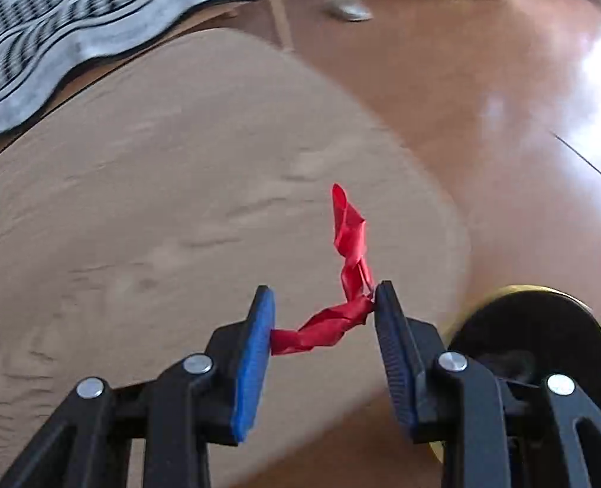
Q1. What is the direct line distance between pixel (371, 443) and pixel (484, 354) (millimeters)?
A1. 235 millimeters.

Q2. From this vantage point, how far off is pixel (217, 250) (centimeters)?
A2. 24.1 centimeters.

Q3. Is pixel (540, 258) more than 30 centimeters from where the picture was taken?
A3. Yes.

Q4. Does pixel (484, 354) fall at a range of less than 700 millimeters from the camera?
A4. Yes.

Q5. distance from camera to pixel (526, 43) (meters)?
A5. 1.004 meters.

